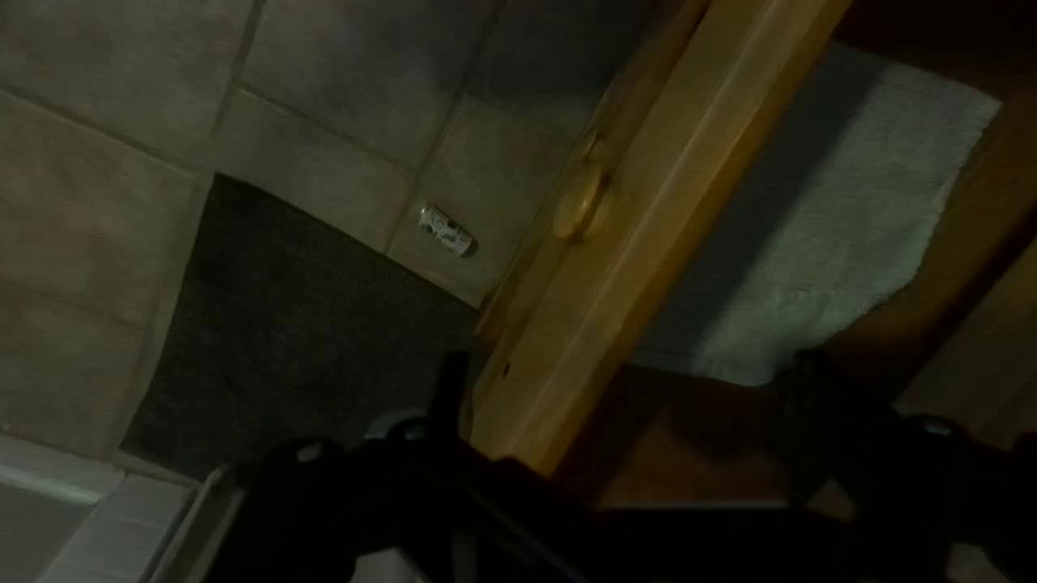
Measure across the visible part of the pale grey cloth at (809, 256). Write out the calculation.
Real span ≈ 23.6 cm
Edges: (730, 381), (926, 72)
Span in the image = √((926 − 730)² + (381 − 72)²) = 366 px
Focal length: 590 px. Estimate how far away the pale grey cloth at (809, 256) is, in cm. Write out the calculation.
Depth = focal length × real span ÷ span in the image = 590 × 23.6 ÷ 366 = 38.0 cm
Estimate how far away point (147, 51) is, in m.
0.888
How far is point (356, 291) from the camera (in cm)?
106.7
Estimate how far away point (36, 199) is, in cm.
95.7
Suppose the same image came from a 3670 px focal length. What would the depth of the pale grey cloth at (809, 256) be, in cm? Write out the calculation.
Depth = focal length × real span ÷ span in the image = 3670 × 23.6 ÷ 366 = 236.6 cm
